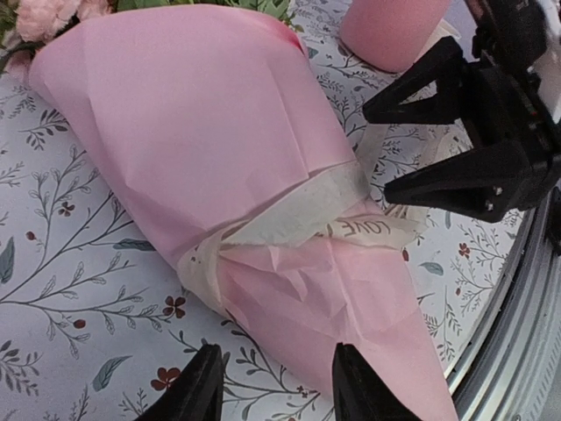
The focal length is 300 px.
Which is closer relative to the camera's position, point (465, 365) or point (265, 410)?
point (265, 410)

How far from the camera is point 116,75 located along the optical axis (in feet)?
0.47

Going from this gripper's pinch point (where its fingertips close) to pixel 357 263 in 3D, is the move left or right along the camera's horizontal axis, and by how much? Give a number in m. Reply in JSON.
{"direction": "right", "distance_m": 0.040}

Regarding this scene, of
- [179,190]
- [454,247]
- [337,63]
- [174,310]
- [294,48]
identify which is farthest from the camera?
[337,63]

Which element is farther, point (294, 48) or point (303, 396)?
point (294, 48)

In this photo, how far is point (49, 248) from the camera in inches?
6.18

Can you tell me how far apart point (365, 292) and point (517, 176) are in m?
0.10

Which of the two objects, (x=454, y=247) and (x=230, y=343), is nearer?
(x=230, y=343)

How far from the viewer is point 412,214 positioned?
0.18 metres

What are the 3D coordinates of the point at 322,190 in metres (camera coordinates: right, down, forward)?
(0.023, -0.008, 0.154)

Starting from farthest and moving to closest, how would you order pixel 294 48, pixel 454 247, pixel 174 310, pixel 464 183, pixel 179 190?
pixel 454 247 → pixel 294 48 → pixel 174 310 → pixel 179 190 → pixel 464 183

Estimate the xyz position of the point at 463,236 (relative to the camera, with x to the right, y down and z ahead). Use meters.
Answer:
(0.195, 0.031, 0.273)

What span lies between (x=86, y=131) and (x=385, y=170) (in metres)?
0.26

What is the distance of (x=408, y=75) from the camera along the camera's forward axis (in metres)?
0.16

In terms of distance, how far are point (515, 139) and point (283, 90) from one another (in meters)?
0.13

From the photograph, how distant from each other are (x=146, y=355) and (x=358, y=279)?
0.13m

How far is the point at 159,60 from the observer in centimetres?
15.3

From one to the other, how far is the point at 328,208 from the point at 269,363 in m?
0.10

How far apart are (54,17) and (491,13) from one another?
0.24 m

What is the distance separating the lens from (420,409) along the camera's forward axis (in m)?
0.13

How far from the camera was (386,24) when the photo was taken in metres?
0.32

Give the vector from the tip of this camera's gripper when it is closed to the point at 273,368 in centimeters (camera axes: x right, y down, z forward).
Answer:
(-0.3, 4.9, 7.3)

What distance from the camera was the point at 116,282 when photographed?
0.16 m

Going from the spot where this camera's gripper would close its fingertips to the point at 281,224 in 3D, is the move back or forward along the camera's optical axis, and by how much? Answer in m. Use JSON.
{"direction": "forward", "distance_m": 0.047}

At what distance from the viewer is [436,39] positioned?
388mm

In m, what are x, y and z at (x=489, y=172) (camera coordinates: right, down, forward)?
(0.096, -0.016, 0.112)

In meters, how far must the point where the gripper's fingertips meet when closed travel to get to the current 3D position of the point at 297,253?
0.06
